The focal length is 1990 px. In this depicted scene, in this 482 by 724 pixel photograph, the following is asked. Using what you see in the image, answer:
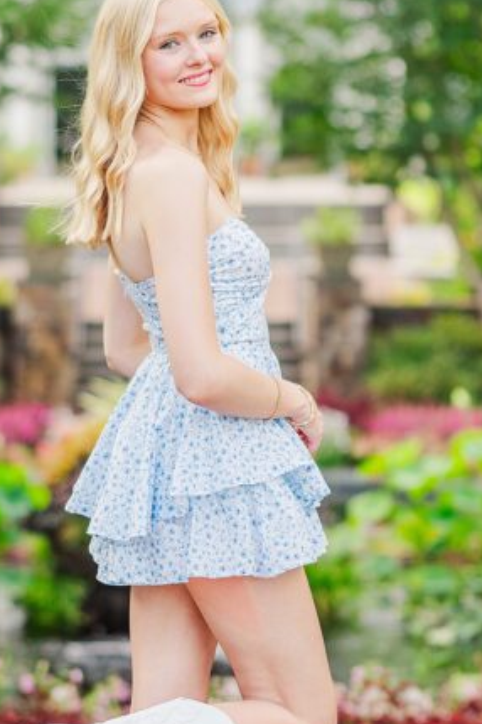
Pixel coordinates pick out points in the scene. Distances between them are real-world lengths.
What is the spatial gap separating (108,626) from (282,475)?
6.20m

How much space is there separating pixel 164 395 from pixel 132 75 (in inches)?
22.3

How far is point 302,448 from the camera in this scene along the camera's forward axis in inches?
141

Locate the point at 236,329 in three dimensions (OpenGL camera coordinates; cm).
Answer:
(-1, 6, -352)

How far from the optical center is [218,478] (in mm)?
3451

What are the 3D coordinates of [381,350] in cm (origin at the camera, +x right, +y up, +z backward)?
(124, 11, -1763)

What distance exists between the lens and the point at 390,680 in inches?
301

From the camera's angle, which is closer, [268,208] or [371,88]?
[371,88]

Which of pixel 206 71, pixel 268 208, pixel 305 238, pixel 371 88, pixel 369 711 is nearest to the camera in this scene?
pixel 206 71

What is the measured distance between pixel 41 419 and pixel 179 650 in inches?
427

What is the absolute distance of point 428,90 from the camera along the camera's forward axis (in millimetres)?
16013

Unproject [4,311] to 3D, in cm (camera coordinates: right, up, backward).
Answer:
(-222, 47, -1866)

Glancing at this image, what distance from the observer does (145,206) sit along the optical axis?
3373 millimetres

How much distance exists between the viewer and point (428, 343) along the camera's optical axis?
678 inches

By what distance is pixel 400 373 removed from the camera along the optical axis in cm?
1650

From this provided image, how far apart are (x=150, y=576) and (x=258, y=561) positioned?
0.68 feet

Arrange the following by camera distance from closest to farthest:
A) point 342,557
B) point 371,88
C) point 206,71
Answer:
point 206,71
point 342,557
point 371,88

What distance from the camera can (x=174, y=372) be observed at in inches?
132

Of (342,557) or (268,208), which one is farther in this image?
(268,208)

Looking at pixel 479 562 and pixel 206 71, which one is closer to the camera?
pixel 206 71

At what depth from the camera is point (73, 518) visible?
9.99 meters

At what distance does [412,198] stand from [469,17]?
1455cm

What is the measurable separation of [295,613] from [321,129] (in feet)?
43.2
